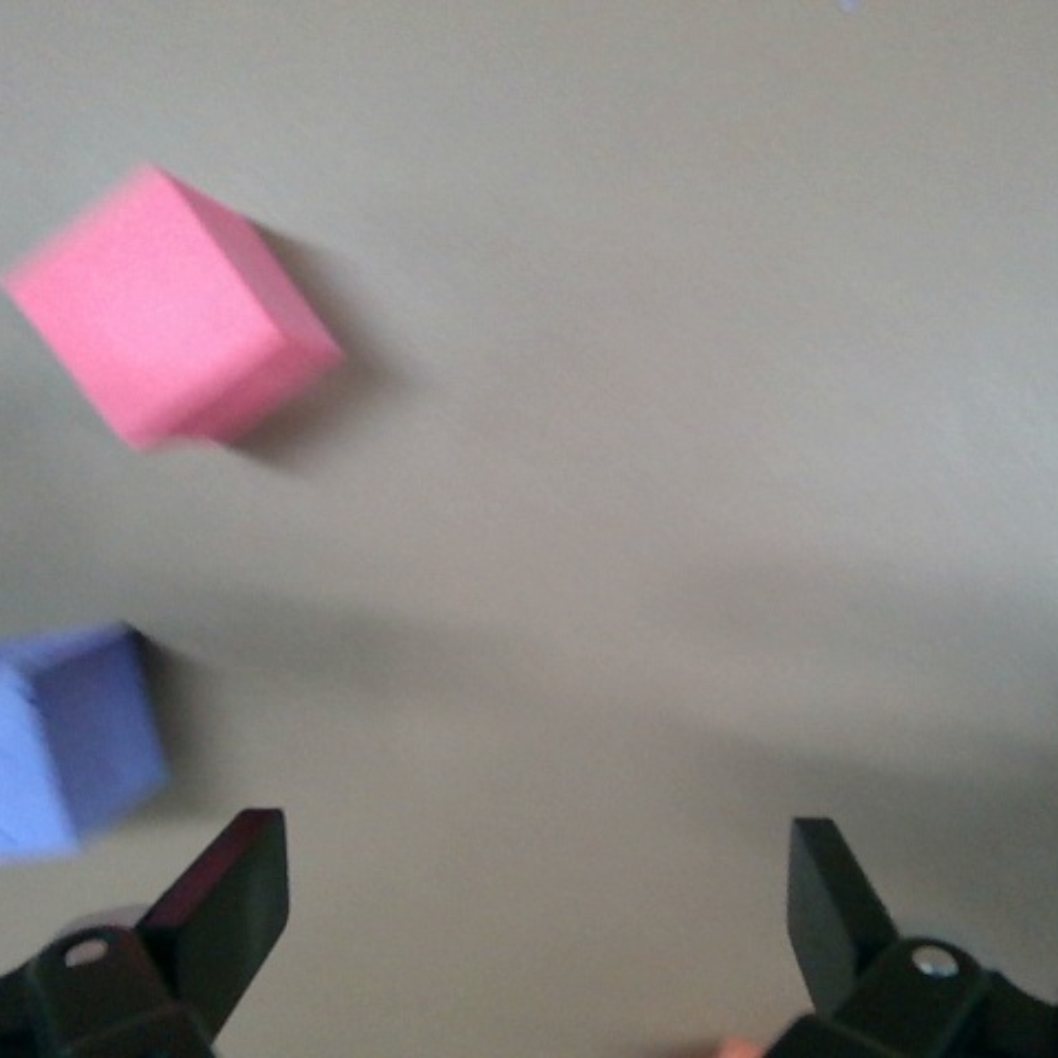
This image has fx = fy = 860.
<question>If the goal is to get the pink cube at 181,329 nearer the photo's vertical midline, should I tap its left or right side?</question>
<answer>left</answer>
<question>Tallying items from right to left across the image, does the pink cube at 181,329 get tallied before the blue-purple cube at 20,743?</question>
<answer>yes</answer>
